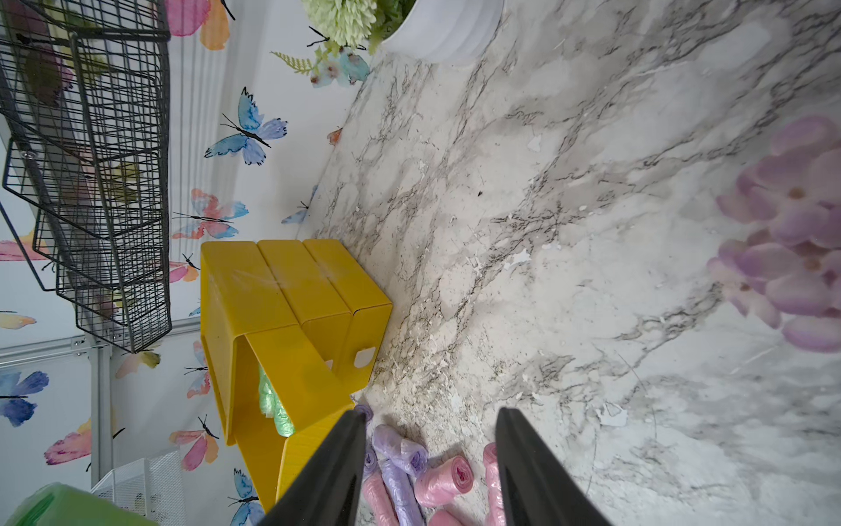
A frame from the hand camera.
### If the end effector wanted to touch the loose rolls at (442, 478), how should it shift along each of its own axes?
2.3 centimeters right, then 31.3 centimeters down, then 15.9 centimeters forward

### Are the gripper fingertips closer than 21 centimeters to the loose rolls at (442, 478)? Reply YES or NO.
NO

